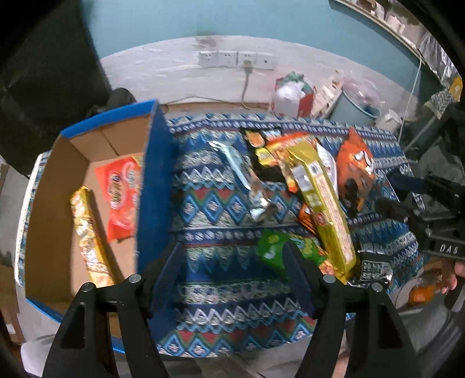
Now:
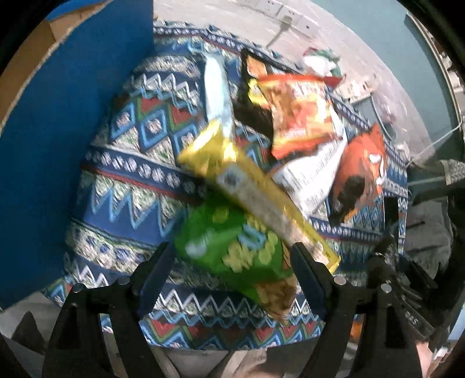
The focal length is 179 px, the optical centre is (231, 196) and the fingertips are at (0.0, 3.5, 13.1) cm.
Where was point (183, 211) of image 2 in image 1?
[252, 250]
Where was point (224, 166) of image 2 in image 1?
[266, 214]
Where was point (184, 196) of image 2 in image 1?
[249, 241]
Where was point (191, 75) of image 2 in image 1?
[216, 162]
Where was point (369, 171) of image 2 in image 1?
[357, 169]
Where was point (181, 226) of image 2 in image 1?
[254, 259]
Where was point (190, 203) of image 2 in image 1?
[254, 244]
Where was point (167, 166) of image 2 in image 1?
[231, 227]
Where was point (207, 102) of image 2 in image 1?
[238, 178]
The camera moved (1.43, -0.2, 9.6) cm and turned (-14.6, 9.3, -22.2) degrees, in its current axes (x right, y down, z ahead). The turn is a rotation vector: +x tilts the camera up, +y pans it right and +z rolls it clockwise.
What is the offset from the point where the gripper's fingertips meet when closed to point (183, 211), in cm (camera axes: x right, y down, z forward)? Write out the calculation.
In image 1: (252, 250)
Lens distortion: small
Without the rotation = (252, 250) rotated by (14.6, -9.3, 22.2) degrees = (211, 202)
Disparity in x = 211 - 183 = 28 px
Pixels from centre = 211 - 231 = -20 px
Depth = (focal length * move right - pixels from centre * move ahead) / disparity = (179 * 1.43 - (-20) * 9.6) / 28 = (255.97 - (-192)) / 28 = 447.97 / 28 = 16.0 cm
Right of the camera = (x - centre x) * depth / focal length = (183 - 231) * 16.0 / 179 = -4.3 cm
Down from the camera = (y - centre y) * depth / focal length = (211 - 196) * 16.0 / 179 = 1.3 cm
Offset = (right, down, depth) - fingertips = (-4.3, 1.3, 16.0) - (0.0, 3.5, 13.1) = (-4.3, -2.2, 2.9) cm
Would the fingertips close on that exact spot? no
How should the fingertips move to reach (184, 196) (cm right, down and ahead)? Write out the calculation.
In image 1: (249, 241)
Lens distortion: small
Without the rotation = (249, 241) rotated by (14.6, -9.3, 22.2) degrees = (211, 193)
Disparity in x = 211 - 184 = 27 px
Pixels from centre = 211 - 231 = -20 px
Depth = (focal length * move right - pixels from centre * move ahead) / disparity = (179 * 1.43 - (-20) * 9.6) / 27 = (255.97 - (-192)) / 27 = 447.97 / 27 = 16.6 cm
Right of the camera = (x - centre x) * depth / focal length = (184 - 231) * 16.6 / 179 = -4.4 cm
Down from the camera = (y - centre y) * depth / focal length = (196 - 196) * 16.6 / 179 = 0.0 cm
Offset = (right, down, depth) - fingertips = (-4.4, 0.0, 16.6) - (0.0, 3.5, 13.1) = (-4.4, -3.5, 3.5) cm
Would the fingertips close on that exact spot? no
